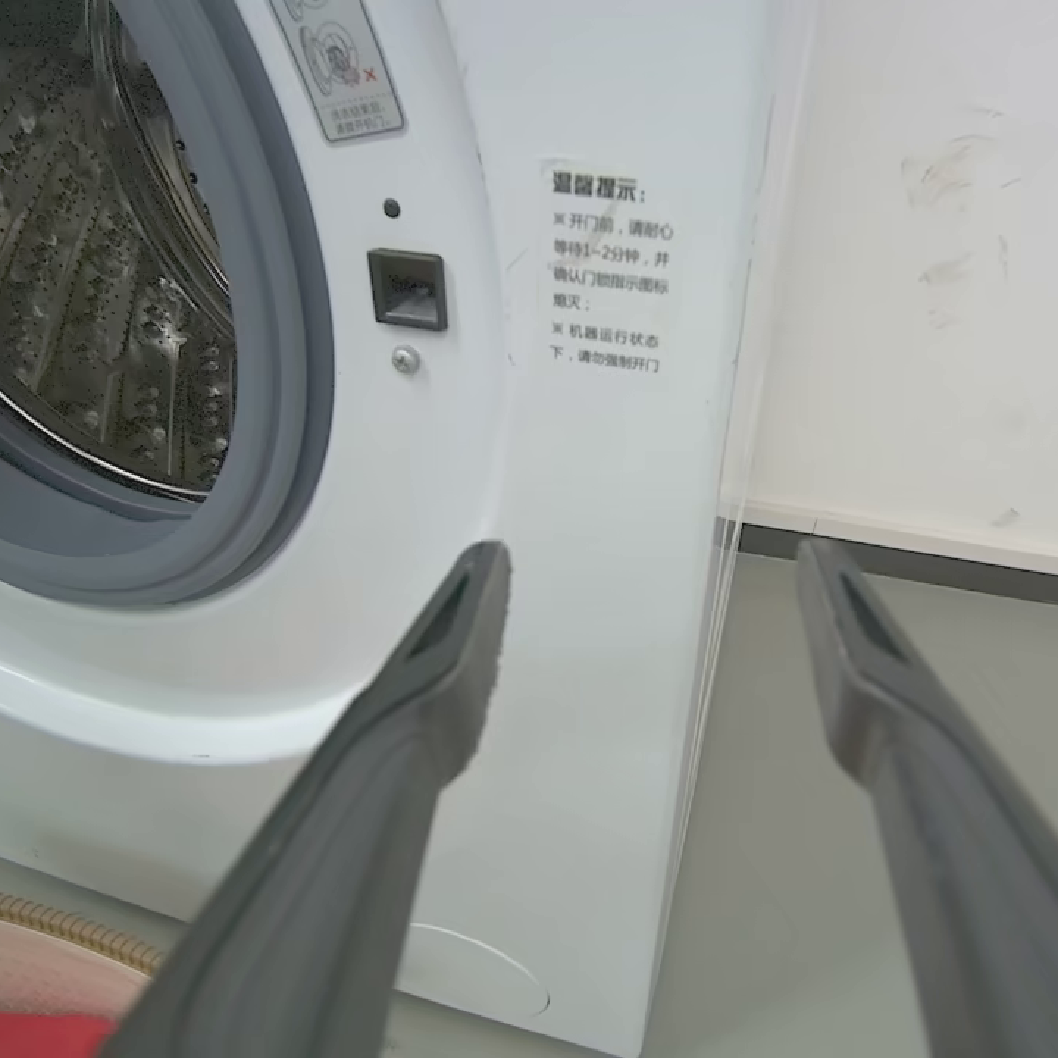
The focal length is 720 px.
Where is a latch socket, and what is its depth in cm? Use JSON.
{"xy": [406, 290], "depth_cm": 21.3}
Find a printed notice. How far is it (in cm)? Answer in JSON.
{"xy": [610, 274], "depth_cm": 17.7}
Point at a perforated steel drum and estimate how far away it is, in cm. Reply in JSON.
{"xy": [41, 265], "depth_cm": 54.0}
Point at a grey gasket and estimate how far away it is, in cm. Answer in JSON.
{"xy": [287, 369], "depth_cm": 23.4}
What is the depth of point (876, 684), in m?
0.082
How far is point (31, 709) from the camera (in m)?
0.375
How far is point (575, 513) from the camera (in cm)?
21.8
